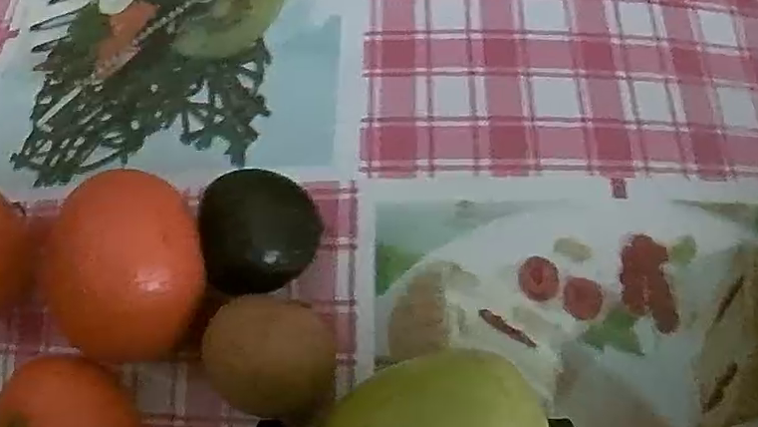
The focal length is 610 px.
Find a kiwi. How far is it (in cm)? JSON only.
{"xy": [268, 356], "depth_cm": 11.3}
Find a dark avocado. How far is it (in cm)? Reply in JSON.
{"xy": [257, 231], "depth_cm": 12.1}
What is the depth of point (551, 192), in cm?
14.0
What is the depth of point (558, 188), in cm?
14.0
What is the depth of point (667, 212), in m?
0.138
